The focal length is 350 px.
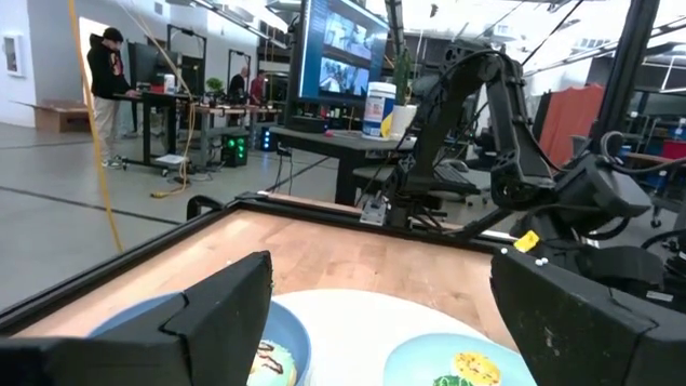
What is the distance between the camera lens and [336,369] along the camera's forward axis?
1.179 feet

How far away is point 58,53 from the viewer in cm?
540.2

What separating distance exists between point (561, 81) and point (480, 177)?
485.6cm

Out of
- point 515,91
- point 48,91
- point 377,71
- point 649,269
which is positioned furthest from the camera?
point 48,91

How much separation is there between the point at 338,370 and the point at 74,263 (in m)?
2.613

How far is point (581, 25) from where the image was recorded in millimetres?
4792

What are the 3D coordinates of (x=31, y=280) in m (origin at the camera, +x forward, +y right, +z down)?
(2.029, -1.813, 0.510)

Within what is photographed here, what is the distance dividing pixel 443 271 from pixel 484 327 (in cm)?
16.7

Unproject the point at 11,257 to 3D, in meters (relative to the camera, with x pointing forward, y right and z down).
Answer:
(2.253, -2.142, 0.419)

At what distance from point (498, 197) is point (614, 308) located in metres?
0.447

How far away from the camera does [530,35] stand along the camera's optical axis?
517.7 cm

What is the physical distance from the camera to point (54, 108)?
533.7 cm

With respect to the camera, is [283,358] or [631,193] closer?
[283,358]

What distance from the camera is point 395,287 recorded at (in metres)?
0.554

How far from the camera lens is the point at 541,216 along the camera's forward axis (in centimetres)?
42.5

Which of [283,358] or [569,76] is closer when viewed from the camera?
[283,358]

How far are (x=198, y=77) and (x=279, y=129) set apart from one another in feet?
13.859

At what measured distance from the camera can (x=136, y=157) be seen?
16.523 feet

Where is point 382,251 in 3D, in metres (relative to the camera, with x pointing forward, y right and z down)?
(0.699, 0.080, 0.117)

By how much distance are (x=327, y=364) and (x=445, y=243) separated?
482 millimetres

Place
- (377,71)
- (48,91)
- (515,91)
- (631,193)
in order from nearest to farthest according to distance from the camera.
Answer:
(631,193), (515,91), (377,71), (48,91)

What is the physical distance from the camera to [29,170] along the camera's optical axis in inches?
163.97

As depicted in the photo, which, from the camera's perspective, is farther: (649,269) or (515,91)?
(515,91)
